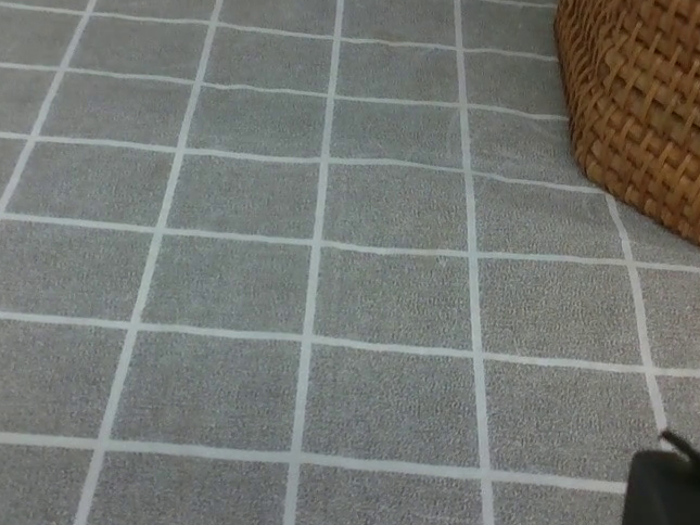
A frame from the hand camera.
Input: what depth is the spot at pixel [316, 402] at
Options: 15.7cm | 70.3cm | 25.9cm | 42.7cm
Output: 25.9cm
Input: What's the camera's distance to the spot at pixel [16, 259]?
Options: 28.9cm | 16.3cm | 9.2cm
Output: 28.9cm
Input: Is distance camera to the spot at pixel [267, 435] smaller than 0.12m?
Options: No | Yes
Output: No
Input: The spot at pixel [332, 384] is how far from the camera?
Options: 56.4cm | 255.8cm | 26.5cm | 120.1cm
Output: 26.5cm
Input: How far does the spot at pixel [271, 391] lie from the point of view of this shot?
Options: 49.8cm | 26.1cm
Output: 26.1cm
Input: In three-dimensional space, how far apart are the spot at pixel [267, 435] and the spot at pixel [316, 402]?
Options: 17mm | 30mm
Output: 17mm
